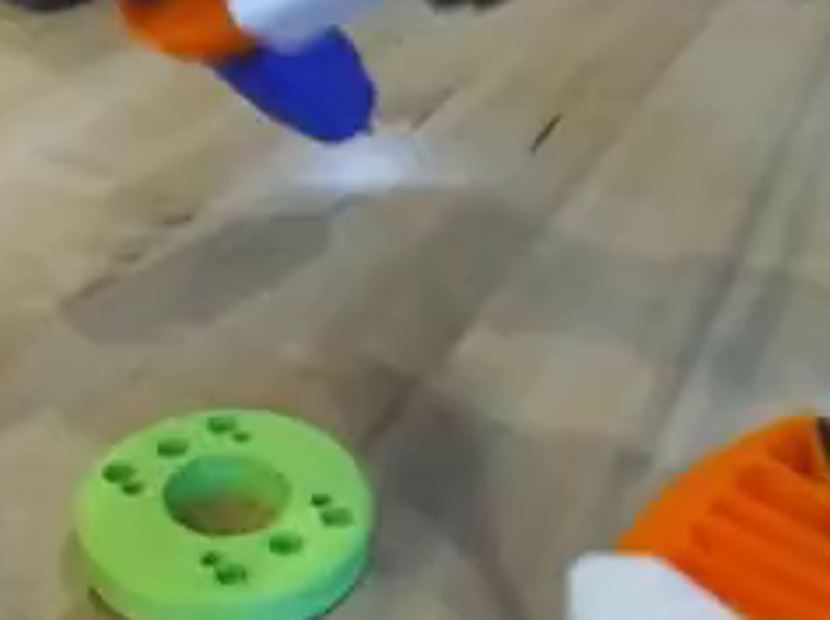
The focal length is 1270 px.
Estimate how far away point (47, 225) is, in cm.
53.7
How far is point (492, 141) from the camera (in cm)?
64.2
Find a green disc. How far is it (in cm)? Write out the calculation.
Pixel: (222, 502)
Edge pixels: (75, 525), (372, 525)
Size in pixels = 372 - 75 = 297 px
Actual size: about 8.6 cm
Depth = focal length * actual size / size in pixels = 1270 * 8.6 / 297 = 36.8 cm
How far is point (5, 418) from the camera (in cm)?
43.6
